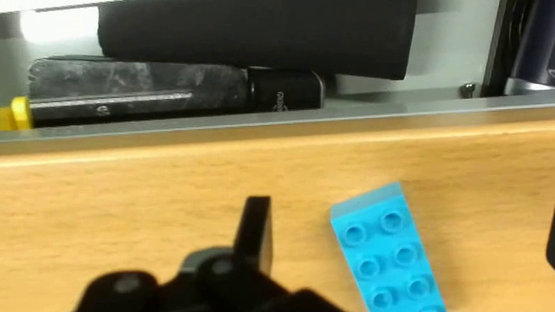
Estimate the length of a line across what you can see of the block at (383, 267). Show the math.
Real size: about 3.2 cm
Edge pixels: (353, 279), (425, 251)
Apparent size = sqrt((425 - 353)^2 + (279 - 251)^2) = 77 px
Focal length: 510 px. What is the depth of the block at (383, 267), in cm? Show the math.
Distance = focal length * real size / apparent size = 510 * 3.2 / 77 = 21.2 cm
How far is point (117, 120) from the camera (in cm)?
35.0
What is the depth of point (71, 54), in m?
0.357
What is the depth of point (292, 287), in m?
0.245
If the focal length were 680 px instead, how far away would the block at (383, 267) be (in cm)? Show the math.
Distance = focal length * real size / apparent size = 680 * 3.2 / 77 = 28.3 cm
